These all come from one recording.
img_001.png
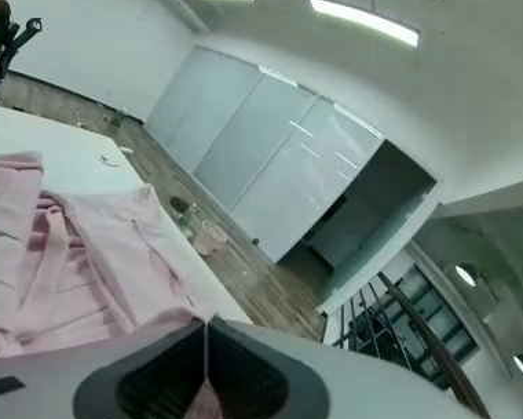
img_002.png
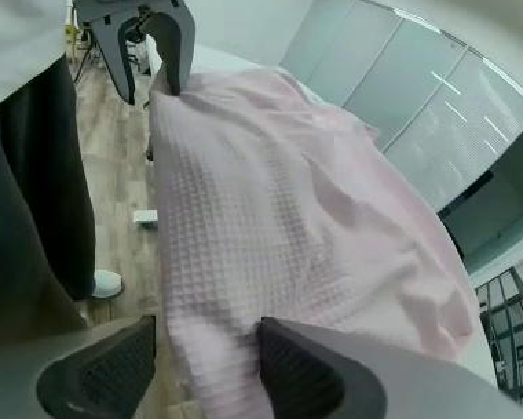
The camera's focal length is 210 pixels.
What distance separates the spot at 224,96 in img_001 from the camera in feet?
12.0 ft
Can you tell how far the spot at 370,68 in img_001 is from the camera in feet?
9.2 ft
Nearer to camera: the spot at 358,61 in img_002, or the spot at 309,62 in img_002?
the spot at 358,61 in img_002
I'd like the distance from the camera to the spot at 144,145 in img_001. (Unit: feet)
10.7 ft
